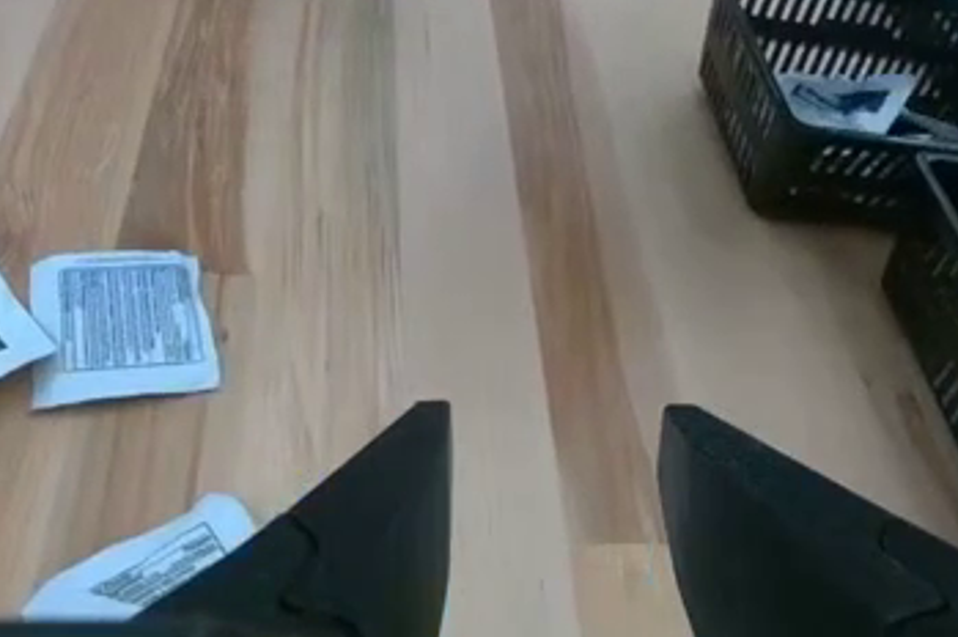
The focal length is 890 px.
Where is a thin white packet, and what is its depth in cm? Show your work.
Location: (122, 314)
Edges: (48, 332), (206, 314)
Apparent size = sqrt((206 - 48)^2 + (332 - 314)^2) = 159 px
Physical size ≈ 4.2 cm
Distance from the camera = focal length * physical size / apparent size = 890 * 4.2 / 159 = 23.5 cm
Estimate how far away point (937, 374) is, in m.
0.294
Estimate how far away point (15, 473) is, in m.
0.219
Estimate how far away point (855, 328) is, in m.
0.316
